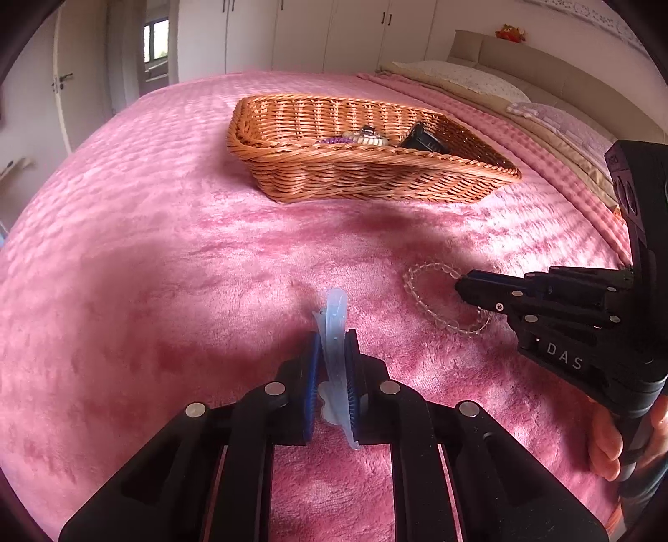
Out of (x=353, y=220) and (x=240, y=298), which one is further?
(x=353, y=220)

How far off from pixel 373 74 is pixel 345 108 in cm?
210.9

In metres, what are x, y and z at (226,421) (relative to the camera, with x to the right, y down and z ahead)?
(-0.033, 0.045, 0.064)

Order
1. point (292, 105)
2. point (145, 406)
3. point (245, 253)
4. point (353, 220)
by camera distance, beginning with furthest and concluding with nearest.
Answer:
point (292, 105)
point (353, 220)
point (245, 253)
point (145, 406)

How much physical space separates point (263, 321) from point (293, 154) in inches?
3.93

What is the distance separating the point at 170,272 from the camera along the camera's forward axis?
14.0 centimetres

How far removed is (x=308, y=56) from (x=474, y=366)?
2206 millimetres

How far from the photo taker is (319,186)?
0.191 m

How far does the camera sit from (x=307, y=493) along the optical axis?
0.255 feet

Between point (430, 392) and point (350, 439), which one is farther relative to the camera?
point (430, 392)

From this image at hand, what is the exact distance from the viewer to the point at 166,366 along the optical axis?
0.103 meters

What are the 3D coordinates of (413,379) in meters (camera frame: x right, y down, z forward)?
(0.040, 0.053, 0.119)

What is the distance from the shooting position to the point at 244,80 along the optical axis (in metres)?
0.710

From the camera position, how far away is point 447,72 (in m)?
0.883

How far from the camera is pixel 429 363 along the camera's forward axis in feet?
0.414

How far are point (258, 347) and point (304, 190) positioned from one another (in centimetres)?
12.7

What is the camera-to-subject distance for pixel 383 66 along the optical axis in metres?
1.162

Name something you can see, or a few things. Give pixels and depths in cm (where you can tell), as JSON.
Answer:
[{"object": "pink plush blanket", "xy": [166, 250], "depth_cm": 15.1}, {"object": "bracelet", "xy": [417, 288]}, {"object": "pale blue translucent hair clip", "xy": [334, 317], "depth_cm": 13.0}]
